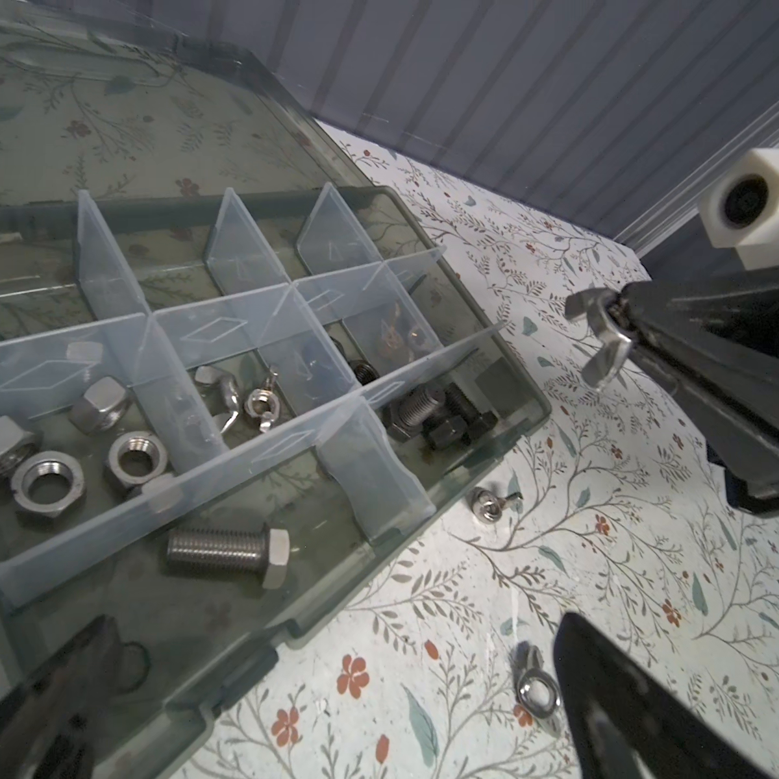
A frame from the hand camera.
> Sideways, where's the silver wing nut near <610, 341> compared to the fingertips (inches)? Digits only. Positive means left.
-3.8
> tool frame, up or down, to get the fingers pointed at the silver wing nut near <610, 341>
up
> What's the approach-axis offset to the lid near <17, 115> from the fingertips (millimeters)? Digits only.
239
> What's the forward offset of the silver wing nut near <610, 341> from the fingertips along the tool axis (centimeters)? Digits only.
8.1
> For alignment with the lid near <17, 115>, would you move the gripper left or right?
left
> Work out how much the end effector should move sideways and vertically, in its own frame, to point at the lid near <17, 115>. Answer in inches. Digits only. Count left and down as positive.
(7.5, -4.2)
